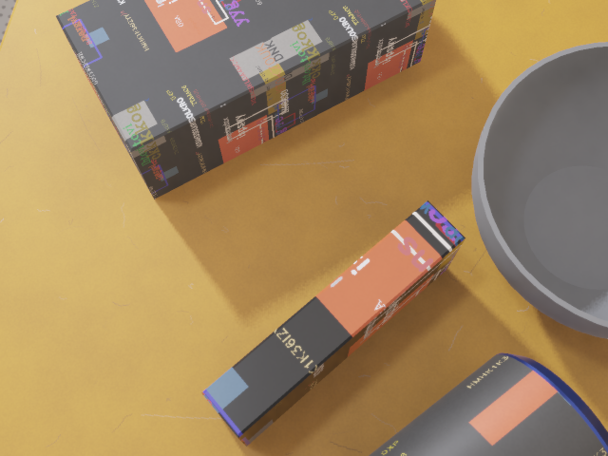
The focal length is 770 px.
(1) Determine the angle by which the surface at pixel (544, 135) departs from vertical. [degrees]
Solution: 46
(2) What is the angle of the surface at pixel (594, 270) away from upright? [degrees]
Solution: 90
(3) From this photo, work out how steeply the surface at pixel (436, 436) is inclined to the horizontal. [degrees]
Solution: 46
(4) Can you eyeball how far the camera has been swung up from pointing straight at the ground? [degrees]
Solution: 20
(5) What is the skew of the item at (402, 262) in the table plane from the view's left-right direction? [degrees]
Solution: 41
